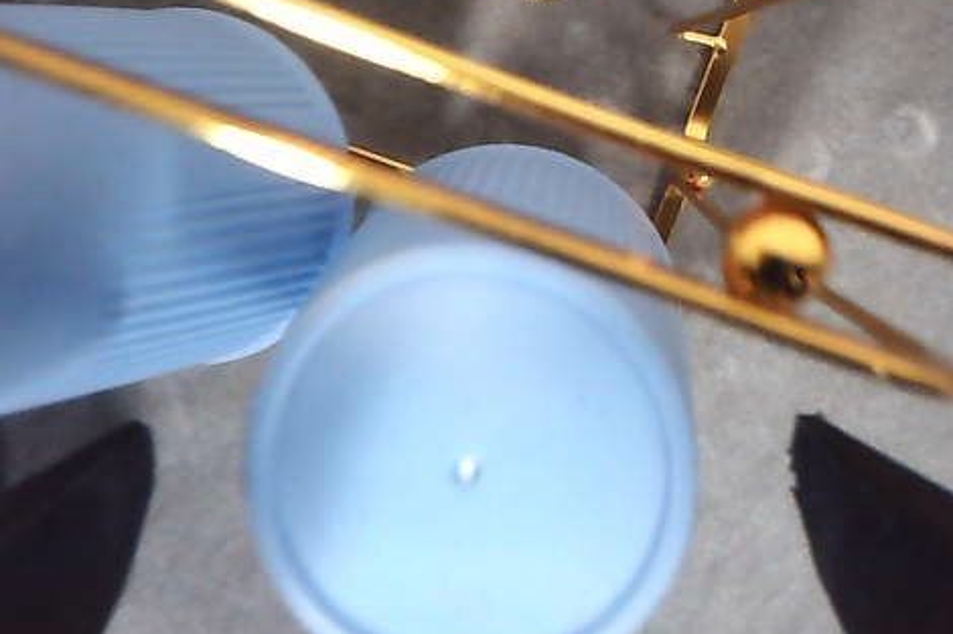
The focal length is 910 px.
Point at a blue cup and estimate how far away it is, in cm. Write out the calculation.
Position in the image: (469, 464)
Opposite edges: (255, 399), (686, 543)
Size in the image = sqrt((686 - 255)^2 + (543 - 399)^2) = 454 px
Actual size: about 5.4 cm
Distance from the camera = focal length * actual size / size in the image = 910 * 5.4 / 454 = 10.8 cm
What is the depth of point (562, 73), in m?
0.24
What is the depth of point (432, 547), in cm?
11.0
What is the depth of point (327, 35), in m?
0.08
